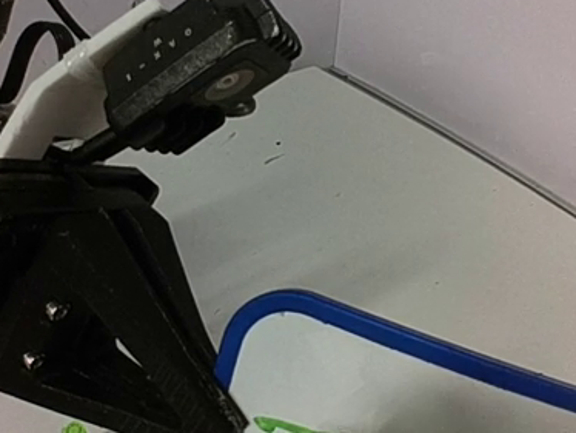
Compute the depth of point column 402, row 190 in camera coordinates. 50.5 centimetres.
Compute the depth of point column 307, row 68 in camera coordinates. 73.8 centimetres.
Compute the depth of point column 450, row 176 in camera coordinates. 52.6 centimetres.
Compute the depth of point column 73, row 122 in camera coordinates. 15.1 centimetres.
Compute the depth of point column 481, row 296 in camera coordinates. 39.8 centimetres.
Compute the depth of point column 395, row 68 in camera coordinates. 67.1 centimetres.
